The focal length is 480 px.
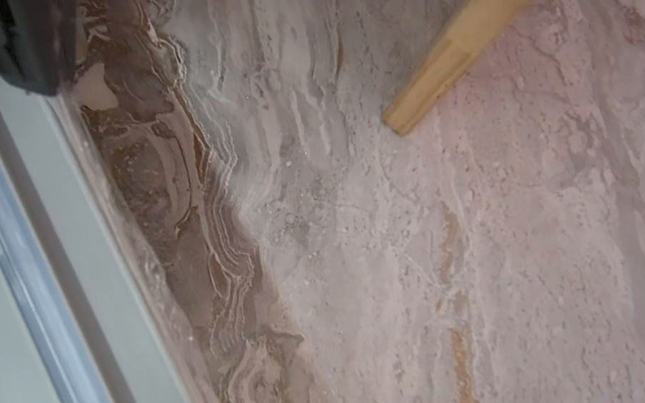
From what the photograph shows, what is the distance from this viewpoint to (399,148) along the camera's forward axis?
237 millimetres

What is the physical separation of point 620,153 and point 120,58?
247mm

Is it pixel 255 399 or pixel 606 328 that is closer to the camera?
pixel 255 399

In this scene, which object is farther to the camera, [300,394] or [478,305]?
[478,305]

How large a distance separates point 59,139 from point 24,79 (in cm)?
3.4

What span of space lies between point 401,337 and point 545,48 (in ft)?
0.542

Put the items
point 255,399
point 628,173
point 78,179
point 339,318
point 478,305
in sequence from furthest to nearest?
1. point 628,173
2. point 478,305
3. point 339,318
4. point 255,399
5. point 78,179

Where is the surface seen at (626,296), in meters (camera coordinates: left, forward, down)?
(-0.139, 0.246, 0.043)

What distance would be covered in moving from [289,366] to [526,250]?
123 mm

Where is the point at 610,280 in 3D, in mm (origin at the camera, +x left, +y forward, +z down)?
(-132, 247, 36)

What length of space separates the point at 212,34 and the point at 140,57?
3.5 centimetres

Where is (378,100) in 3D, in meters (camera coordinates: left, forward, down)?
(-0.024, 0.242, -0.043)

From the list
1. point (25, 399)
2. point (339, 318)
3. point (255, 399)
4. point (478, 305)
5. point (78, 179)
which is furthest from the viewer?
point (478, 305)

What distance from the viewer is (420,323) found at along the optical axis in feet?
0.697

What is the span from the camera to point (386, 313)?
0.210 meters

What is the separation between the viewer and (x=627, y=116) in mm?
281

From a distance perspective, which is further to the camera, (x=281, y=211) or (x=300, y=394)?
(x=281, y=211)

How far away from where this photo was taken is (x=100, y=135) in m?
0.198

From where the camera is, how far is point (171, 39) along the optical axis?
22.2 cm

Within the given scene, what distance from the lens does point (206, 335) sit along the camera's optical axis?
184mm

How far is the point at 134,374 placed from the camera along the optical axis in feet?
0.391

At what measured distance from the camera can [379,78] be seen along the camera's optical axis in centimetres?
24.6

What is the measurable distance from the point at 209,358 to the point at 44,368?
78 mm
